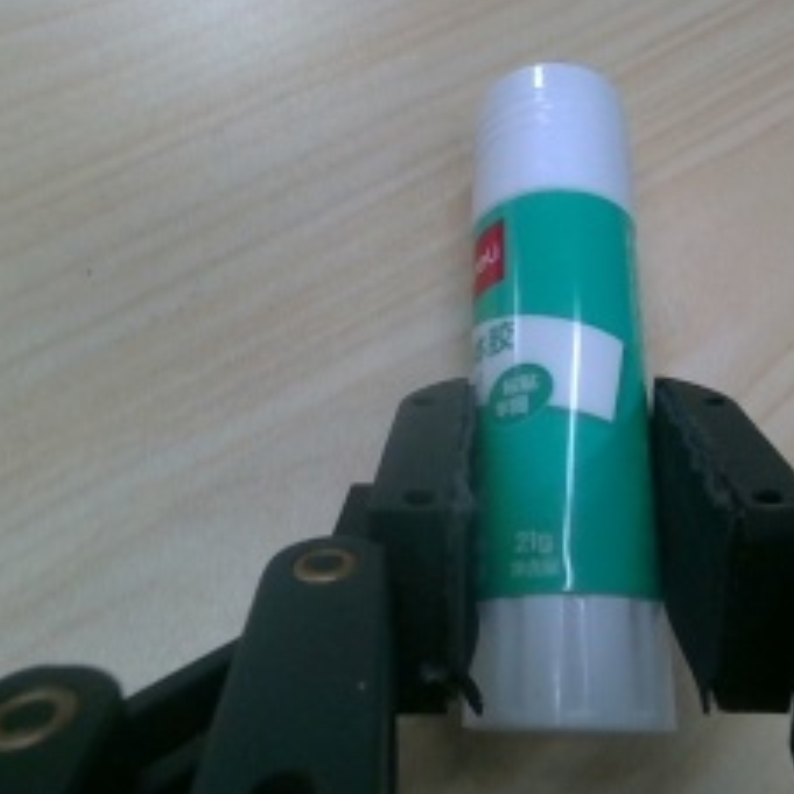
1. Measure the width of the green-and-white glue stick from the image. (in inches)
0.8 inches
